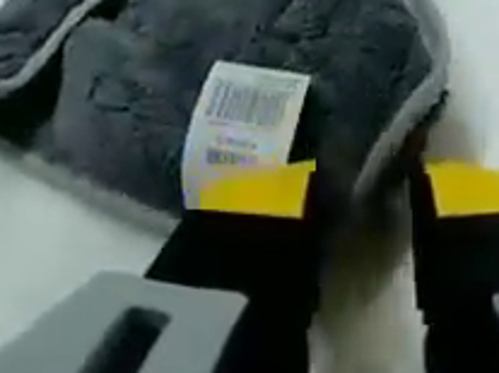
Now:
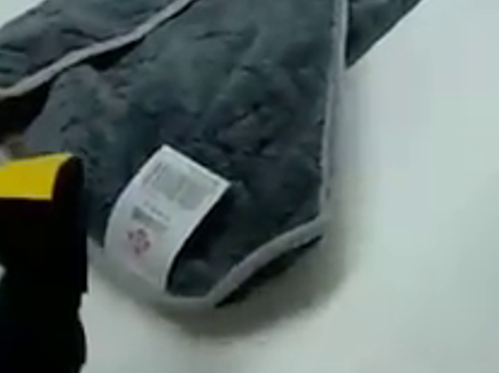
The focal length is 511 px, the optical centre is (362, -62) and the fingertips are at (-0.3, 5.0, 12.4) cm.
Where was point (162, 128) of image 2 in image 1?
[204, 52]
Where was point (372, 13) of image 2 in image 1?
out of view
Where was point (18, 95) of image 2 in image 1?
[28, 79]
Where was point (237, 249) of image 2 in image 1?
[349, 149]
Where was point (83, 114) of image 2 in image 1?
[106, 67]
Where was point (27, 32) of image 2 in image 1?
[16, 9]
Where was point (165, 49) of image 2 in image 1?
out of view
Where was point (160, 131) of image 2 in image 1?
[202, 56]
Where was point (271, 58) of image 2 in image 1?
out of view
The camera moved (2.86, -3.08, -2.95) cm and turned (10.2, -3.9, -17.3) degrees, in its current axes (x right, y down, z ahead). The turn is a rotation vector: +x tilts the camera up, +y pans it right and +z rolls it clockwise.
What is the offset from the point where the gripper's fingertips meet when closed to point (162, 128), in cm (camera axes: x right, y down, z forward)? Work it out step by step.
In image 1: (204, 52)
Lens distortion: too large to triangulate
Depth by eye ~ 20.0 cm
Right of the camera ~ -8.7 cm
Down from the camera ~ 8.3 cm
From the fingertips = (right, down, depth) - fingertips = (-8.7, 8.3, 20.0) - (-0.3, 5.0, 12.4) = (-8.4, 3.3, 7.6) cm
Between the fingers? no
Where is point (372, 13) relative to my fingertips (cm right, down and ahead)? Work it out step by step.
In image 1: out of view, so can't triangulate
Depth by eye ~ 28.3 cm
Right of the camera = (x - centre x) * depth / focal length = (372 - 362) * 28.3 / 511 = 0.6 cm
Down from the camera = (y - centre y) * depth / focal length = (13 - (-62)) * 28.3 / 511 = 4.2 cm
From the fingertips = (right, down, depth) - fingertips = (0.6, 4.2, 28.3) - (-0.3, 5.0, 12.4) = (0.9, -0.8, 15.9) cm
Between the fingers? no
